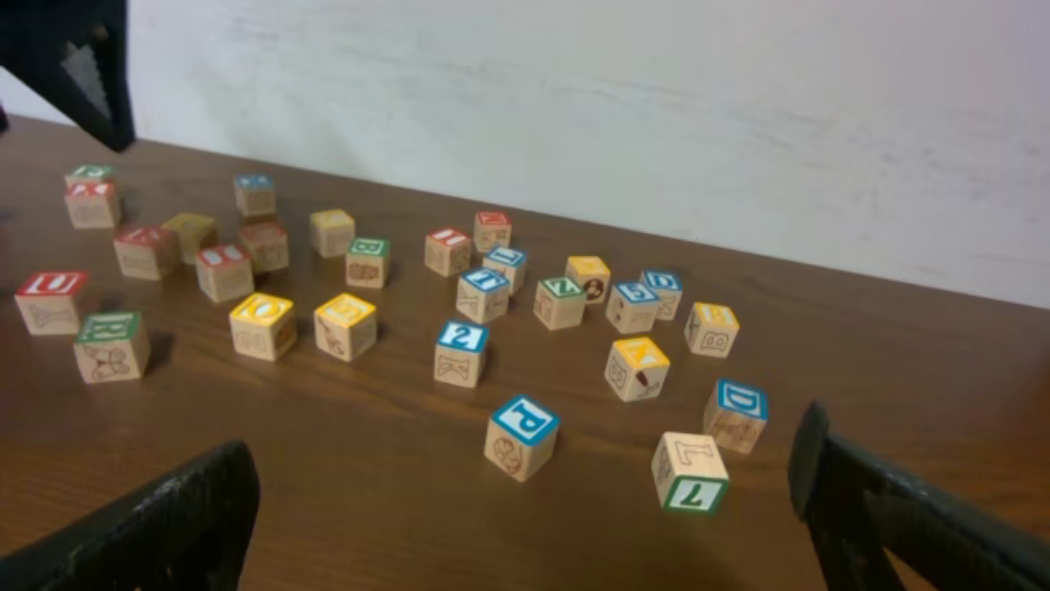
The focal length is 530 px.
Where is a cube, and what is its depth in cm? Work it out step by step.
Location: (50, 294)
Opposite edges: (50, 271), (50, 334)
Size in pixels = 334 - 271 = 63 px
Actual size ≈ 4.1 cm
Depth = focal length * actual size / size in pixels = 530 * 4.1 / 63 = 34.5 cm
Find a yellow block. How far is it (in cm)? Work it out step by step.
Location: (264, 309)
Opposite edges: (239, 304), (284, 314)
Size in pixels = sqrt((284 - 239)^2 + (314 - 304)^2) = 46 px
Actual size ≈ 3.1 cm
Depth = focal length * actual size / size in pixels = 530 * 3.1 / 46 = 35.7 cm
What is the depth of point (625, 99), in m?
0.554
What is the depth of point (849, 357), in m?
0.463
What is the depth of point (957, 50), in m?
0.492
